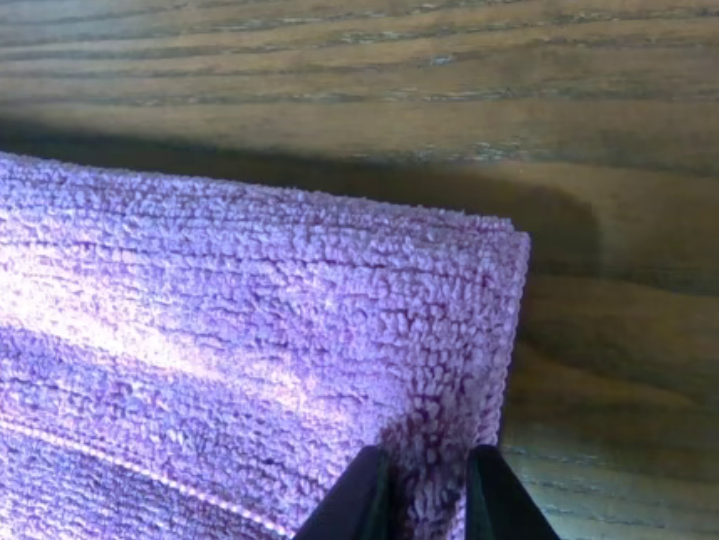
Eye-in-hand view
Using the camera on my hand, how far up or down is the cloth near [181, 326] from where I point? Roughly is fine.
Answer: up by 2 centimeters
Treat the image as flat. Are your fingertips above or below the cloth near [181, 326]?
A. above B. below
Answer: B.
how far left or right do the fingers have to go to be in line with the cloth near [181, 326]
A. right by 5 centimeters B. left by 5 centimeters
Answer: B.
